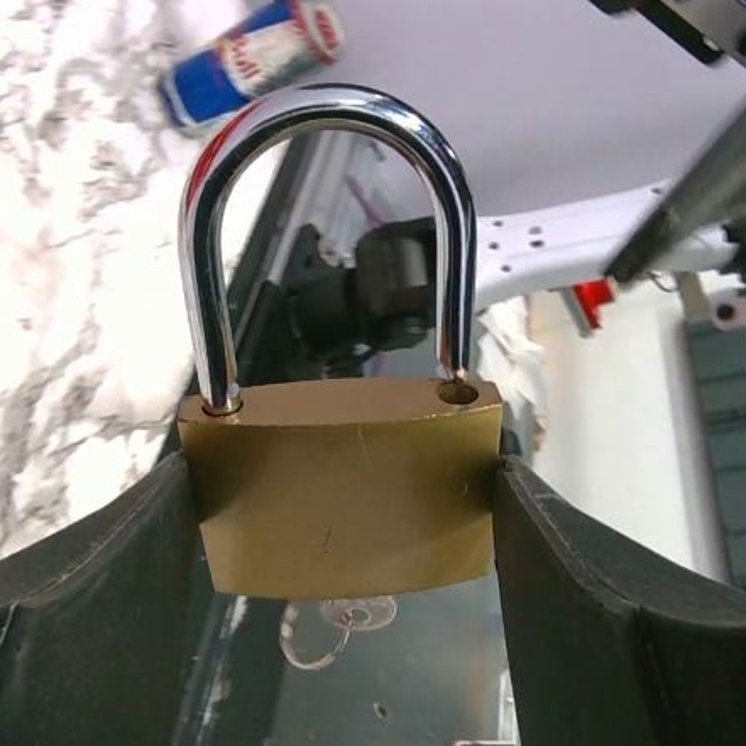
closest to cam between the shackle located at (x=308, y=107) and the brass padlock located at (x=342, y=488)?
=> the shackle
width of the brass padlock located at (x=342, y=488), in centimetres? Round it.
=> 5cm
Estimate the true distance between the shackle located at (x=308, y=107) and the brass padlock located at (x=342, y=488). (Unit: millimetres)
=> 74mm
